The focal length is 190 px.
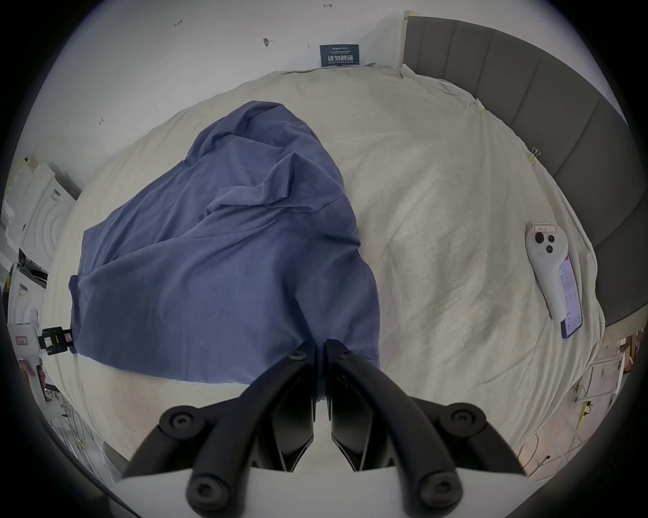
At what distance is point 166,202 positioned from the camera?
0.215 m

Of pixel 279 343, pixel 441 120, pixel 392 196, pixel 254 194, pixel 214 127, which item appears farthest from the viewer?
pixel 441 120

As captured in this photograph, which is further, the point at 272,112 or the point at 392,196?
the point at 272,112

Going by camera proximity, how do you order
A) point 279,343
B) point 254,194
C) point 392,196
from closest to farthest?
point 279,343, point 254,194, point 392,196

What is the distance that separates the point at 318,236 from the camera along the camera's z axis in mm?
148

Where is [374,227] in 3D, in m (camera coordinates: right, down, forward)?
(0.049, -0.031, 0.180)

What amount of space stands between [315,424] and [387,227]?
0.620 feet

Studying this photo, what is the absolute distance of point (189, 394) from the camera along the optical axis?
126 mm

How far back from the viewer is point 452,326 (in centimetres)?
13.8

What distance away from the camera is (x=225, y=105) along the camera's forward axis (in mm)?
389

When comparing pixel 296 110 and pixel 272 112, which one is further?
pixel 296 110

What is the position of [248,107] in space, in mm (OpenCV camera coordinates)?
(-112, -225, 211)

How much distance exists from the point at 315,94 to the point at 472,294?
472 millimetres

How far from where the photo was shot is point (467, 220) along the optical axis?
0.174m

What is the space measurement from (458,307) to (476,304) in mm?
23

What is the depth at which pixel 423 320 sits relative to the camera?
5.67 inches

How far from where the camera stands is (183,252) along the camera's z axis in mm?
149

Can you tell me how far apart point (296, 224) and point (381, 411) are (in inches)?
5.29

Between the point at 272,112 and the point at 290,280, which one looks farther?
the point at 272,112

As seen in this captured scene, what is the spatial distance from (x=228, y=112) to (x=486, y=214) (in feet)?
1.854

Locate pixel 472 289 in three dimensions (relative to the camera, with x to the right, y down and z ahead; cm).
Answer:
(14.2, 2.9, 14.8)

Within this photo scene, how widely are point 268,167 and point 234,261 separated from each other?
115 mm

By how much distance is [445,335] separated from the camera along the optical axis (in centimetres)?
13.6
